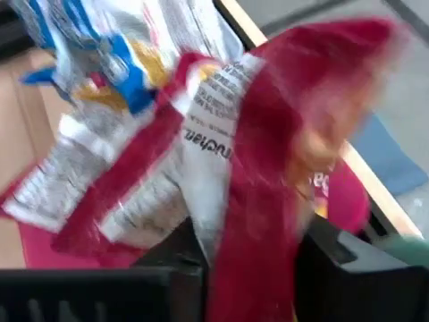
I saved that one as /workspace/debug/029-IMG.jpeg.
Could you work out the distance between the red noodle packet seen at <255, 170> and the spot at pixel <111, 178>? 0.063m.
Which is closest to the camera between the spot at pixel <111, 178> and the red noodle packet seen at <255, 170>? The red noodle packet seen at <255, 170>.
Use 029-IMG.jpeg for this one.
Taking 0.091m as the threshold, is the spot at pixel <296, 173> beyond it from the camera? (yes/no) No.
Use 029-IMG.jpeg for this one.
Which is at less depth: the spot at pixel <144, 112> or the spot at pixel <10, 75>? The spot at pixel <144, 112>.
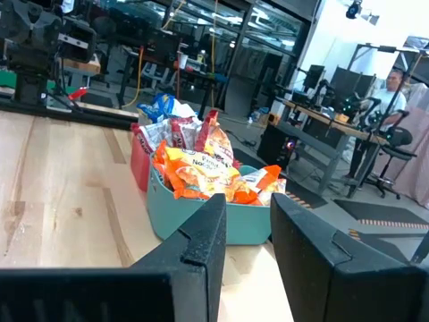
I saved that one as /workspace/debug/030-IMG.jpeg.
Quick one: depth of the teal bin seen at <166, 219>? 0.367m.
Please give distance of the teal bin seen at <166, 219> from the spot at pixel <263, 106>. 4.830m.
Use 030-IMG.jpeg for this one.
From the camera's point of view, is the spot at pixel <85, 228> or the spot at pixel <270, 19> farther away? The spot at pixel <270, 19>.
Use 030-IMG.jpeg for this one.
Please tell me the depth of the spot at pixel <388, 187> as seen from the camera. 4.533m.
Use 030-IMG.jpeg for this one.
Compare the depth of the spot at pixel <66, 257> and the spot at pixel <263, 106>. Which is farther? The spot at pixel <263, 106>.
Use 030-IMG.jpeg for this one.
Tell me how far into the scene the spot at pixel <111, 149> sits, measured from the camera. 0.583m.
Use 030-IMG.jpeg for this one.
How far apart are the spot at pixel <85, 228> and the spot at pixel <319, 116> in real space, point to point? 3.316m.
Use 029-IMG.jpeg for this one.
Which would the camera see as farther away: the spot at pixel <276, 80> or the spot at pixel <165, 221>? The spot at pixel <165, 221>.
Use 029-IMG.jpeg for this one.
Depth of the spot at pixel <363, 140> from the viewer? 1.106m.
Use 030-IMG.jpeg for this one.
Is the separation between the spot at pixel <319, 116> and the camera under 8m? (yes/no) Yes.
